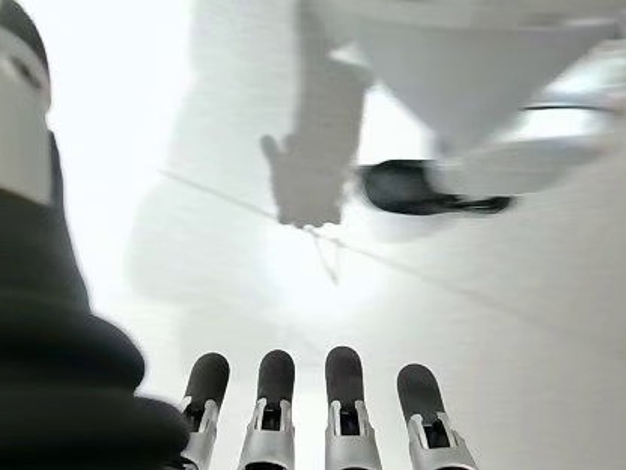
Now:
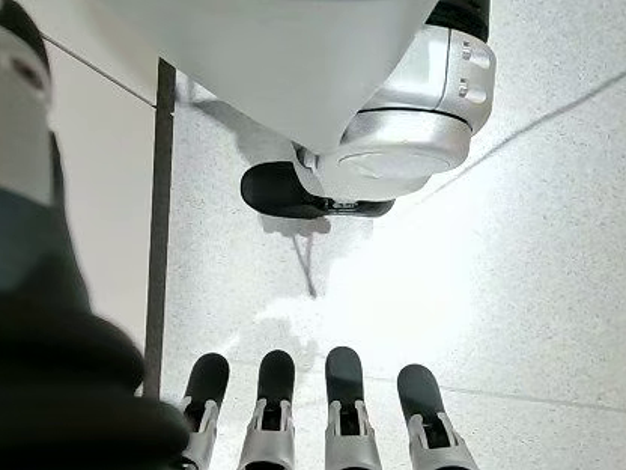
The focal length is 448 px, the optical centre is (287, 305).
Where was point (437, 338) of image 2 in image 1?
[234, 138]
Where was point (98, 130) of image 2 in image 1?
out of view
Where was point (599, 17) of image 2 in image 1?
out of view
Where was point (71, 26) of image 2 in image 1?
out of view
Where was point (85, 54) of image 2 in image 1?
out of view
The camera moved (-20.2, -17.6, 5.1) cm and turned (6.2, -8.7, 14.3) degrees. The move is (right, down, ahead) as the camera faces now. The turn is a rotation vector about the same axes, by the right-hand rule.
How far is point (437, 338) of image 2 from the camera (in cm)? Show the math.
Match in image 1: (234, 138)
Lens distortion: small
With the camera's turn undone = (234, 138) rotated by (-6.2, 8.7, -14.3) degrees = (270, 202)
Disparity in x = 270 - 437 = -167 px
Pixels from centre = 270 - 287 = -17 px
Depth = (focal length · move right - pixels from centre · move ahead) / disparity = (448 · (-20.2) - (-17) · 5.1) / (-167) = (-9049.6 - (-86.7)) / (-167) = -8962.9 / (-167) = 53.7 cm
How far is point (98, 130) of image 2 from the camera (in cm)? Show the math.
Match in image 1: out of view, so can't triangulate
Depth by eye ≈ 40.6 cm
